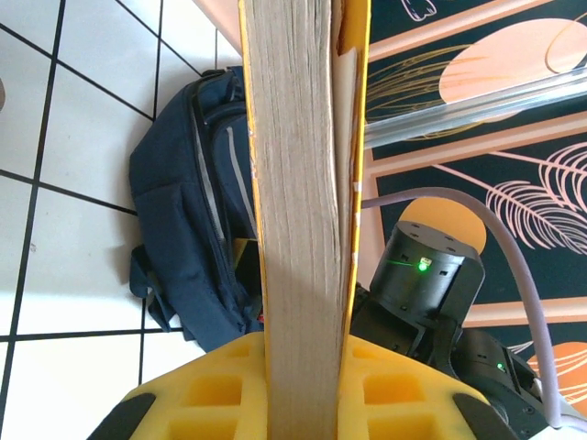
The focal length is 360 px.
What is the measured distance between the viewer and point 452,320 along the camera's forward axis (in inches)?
10.21

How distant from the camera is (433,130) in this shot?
81.4cm

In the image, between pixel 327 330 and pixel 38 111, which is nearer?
pixel 327 330

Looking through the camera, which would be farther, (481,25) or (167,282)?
(481,25)

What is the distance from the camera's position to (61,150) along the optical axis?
263mm

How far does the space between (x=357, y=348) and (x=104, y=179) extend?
10.89 inches

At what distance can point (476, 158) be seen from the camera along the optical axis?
774 millimetres

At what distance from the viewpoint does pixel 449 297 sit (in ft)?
0.841

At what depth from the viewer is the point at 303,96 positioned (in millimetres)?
60

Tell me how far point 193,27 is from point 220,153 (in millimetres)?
225

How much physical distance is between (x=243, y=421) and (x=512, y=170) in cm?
83.6

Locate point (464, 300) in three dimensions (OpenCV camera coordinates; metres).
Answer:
(0.123, 0.056, 0.257)

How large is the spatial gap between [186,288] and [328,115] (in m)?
0.259

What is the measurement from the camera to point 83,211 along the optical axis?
0.271 metres

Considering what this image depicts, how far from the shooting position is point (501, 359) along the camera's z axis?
264 mm

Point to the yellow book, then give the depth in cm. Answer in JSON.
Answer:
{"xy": [298, 165], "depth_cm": 6.2}

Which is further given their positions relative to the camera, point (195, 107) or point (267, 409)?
point (195, 107)

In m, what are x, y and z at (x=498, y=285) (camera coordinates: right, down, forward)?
(0.404, 0.124, 0.704)
